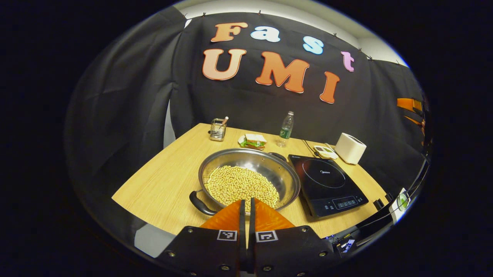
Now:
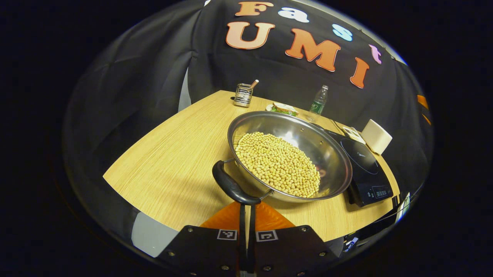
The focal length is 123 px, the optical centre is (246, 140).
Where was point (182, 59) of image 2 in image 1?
[164, 91]
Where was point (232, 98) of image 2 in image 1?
[208, 132]
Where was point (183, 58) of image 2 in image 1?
[165, 90]
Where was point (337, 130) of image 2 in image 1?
[307, 151]
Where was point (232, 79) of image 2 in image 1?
[209, 110]
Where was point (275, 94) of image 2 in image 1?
[248, 123]
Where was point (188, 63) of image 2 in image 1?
[169, 95]
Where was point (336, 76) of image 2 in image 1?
[305, 97]
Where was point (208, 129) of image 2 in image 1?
[188, 163]
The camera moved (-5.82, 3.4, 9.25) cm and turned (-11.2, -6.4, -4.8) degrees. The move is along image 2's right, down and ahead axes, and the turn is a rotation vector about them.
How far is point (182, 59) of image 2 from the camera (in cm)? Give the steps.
Match in image 1: (164, 91)
Lens distortion: too large to triangulate
Depth ≈ 54.8 cm
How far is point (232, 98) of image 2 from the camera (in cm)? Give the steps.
Match in image 1: (208, 132)
Lens distortion: too large to triangulate
Depth ≈ 60.3 cm
